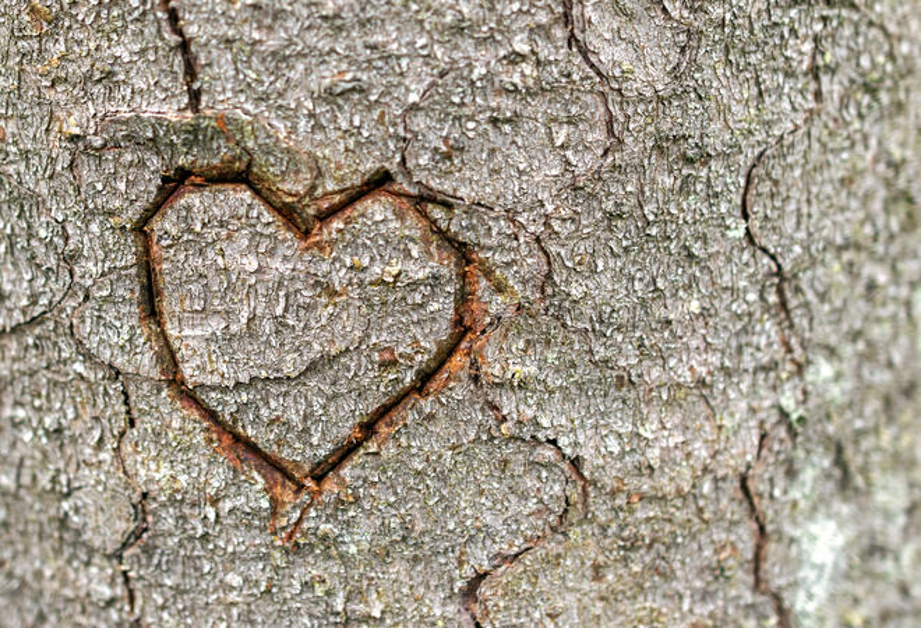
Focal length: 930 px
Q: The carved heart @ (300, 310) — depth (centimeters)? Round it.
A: 33
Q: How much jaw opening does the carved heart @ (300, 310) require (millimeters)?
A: 105
